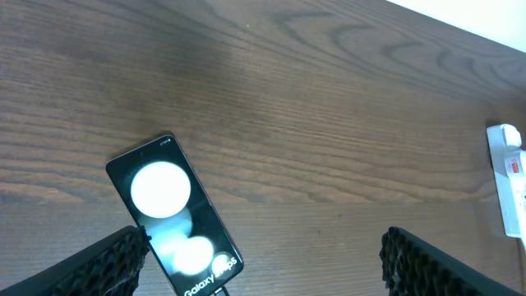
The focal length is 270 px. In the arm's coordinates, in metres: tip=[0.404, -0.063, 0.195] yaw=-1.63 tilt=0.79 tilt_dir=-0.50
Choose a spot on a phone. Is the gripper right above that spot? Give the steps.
Phone: at (150, 173)
Where the gripper would land: (187, 223)
Error right in the picture ≈ -0.039 m
Error up in the picture ≈ 0.048 m
Picture right, in the arm's axes = (cos(yaw), sin(yaw)) = (cos(-1.63), sin(-1.63)) = (-0.059, -0.998)
Picture up, in the arm's axes = (-sin(yaw), cos(yaw)) = (0.998, -0.059)
Move = error right * picture right + error up * picture up = -0.039 * (-0.059, -0.998) + 0.048 * (0.998, -0.059) = (0.050, 0.036) m
New position = tip + move = (0.404, -0.063) + (0.050, 0.036) = (0.454, -0.027) m
Distance to move = sqrt(0.050^2 + 0.036^2) = 0.062 m
Lined up (within 0.02 m)? 0.062 >= 0.02, so no
